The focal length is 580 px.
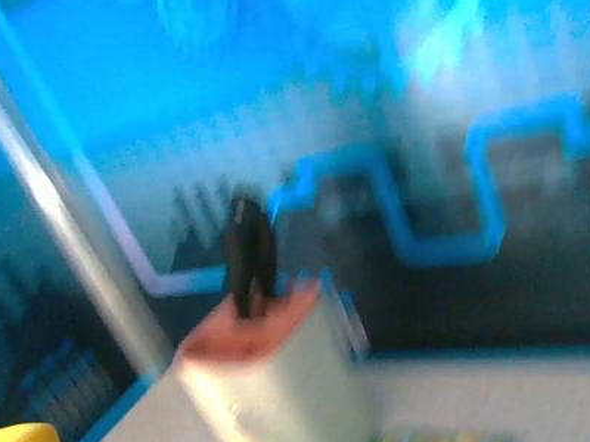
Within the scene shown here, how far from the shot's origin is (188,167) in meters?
0.81

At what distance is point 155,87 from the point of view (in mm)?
773

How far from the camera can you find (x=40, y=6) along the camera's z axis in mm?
792

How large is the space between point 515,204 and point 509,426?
0.24 meters

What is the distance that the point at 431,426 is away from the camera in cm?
62.8

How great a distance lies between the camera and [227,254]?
55.6cm

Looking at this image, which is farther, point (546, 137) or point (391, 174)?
point (391, 174)

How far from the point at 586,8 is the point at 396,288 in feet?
1.29

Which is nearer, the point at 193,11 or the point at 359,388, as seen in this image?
the point at 359,388

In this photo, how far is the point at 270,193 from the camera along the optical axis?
2.519ft

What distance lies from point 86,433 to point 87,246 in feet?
0.99

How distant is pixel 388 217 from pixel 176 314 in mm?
459

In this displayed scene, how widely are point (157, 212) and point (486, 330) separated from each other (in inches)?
19.91

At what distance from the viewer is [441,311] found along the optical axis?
72.5cm

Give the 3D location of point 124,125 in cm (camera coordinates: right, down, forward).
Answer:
(-23.7, -13.3, 83.2)

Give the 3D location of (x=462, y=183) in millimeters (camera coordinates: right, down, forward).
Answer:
(186, -42, 630)

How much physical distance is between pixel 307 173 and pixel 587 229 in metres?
0.33

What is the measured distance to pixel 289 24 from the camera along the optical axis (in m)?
0.64

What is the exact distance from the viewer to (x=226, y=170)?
784 mm

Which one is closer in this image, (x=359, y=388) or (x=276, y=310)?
(x=276, y=310)

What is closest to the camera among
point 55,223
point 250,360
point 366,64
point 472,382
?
point 250,360

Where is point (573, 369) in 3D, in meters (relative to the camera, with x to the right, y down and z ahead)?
(0.310, 0.166, 0.616)

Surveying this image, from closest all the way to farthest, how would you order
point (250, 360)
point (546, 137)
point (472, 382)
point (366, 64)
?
point (250, 360), point (546, 137), point (366, 64), point (472, 382)
